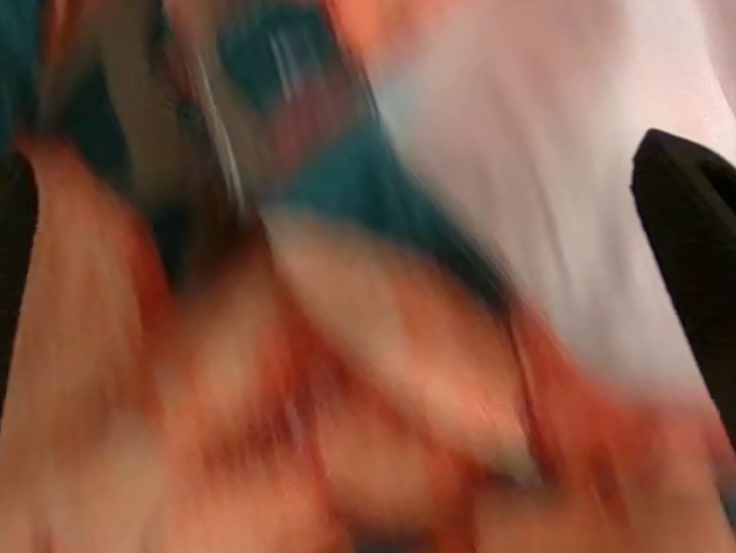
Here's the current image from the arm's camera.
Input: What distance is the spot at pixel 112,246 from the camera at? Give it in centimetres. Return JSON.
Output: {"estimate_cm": 16.2}
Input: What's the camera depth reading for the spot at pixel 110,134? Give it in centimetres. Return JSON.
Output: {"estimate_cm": 16.3}
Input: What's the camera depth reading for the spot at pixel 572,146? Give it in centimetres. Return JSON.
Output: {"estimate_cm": 17.9}
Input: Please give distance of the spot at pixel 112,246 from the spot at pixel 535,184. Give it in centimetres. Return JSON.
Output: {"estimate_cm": 8.5}
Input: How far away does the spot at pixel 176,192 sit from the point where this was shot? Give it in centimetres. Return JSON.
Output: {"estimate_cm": 16.6}
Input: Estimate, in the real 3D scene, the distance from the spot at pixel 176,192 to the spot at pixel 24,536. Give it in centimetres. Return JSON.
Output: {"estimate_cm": 7.2}
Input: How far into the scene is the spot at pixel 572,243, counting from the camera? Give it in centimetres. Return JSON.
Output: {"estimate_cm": 18.0}
